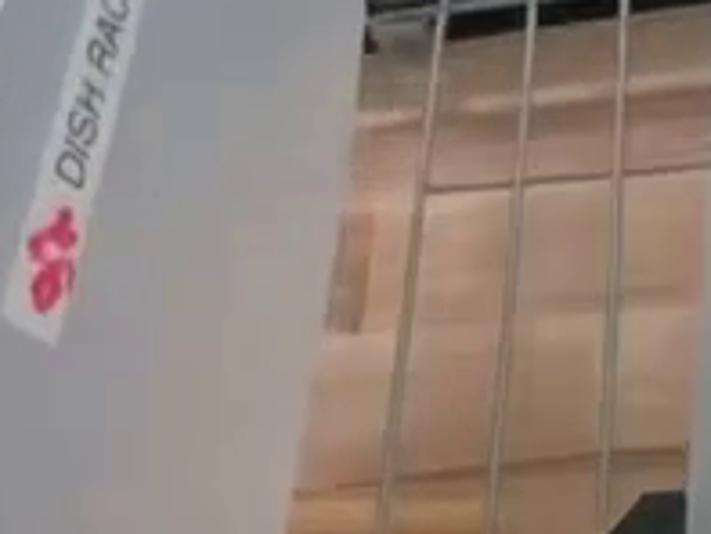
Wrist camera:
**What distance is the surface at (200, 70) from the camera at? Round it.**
23 cm

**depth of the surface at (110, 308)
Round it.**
20 cm

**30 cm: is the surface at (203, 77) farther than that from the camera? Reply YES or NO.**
NO

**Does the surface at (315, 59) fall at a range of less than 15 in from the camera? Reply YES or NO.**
YES

